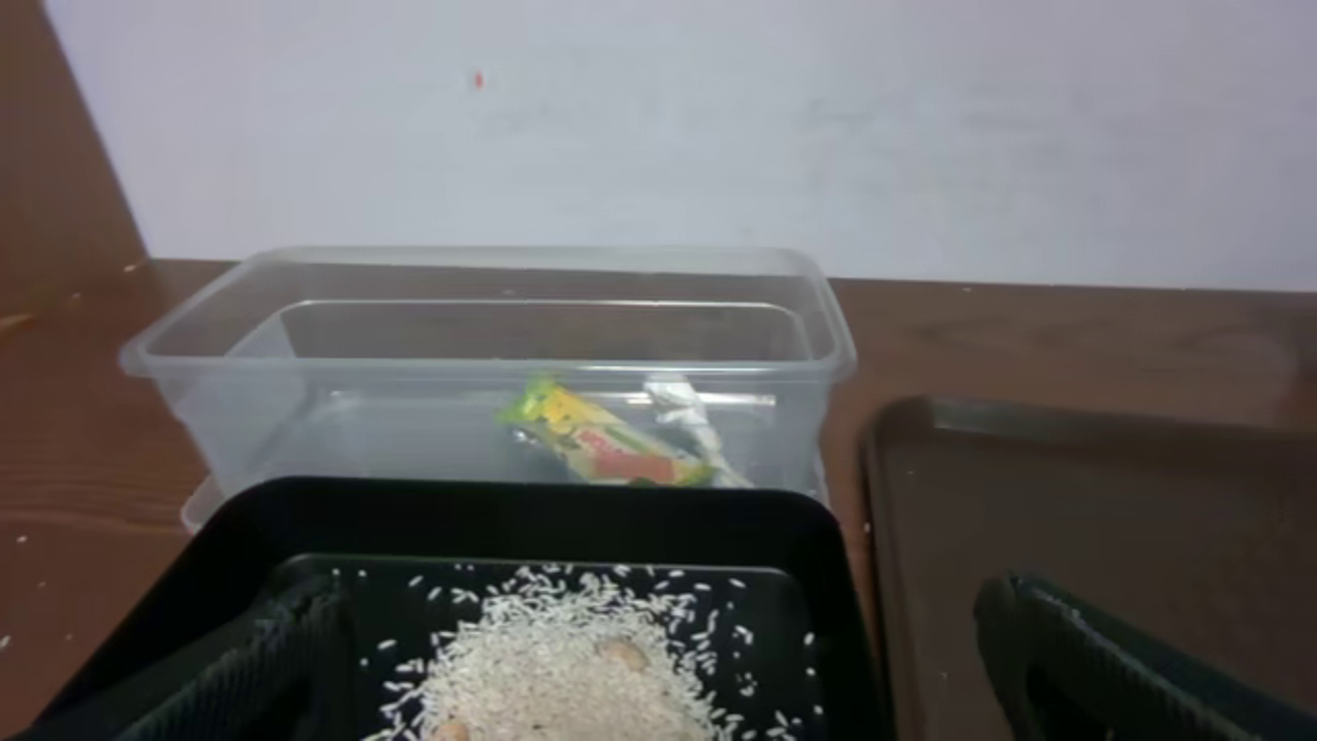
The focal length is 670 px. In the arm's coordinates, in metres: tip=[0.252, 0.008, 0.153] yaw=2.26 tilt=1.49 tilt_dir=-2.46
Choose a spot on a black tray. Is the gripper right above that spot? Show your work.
Black tray: pixel (396, 532)
Where the gripper would land: below the picture
Offset right in the picture: about -0.121 m
Offset up in the picture: about 0.166 m
Picture right, in the arm's axes = (cos(yaw), sin(yaw)) = (cos(2.26), sin(2.26)) = (-0.636, 0.772)
Picture up, in the arm's axes = (-sin(yaw), cos(yaw)) = (-0.772, -0.636)
Move = offset right * picture right + offset up * picture up = -0.121 * (-0.636, 0.772) + 0.166 * (-0.772, -0.636) = (-0.051, -0.199) m
New position = tip + move = (0.252, 0.008) + (-0.051, -0.199) = (0.201, -0.191) m
Distance to move = sqrt((-0.051)^2 + (-0.199)^2) = 0.205 m
Lined up (within 0.02 m)? 0.205 >= 0.02, so no
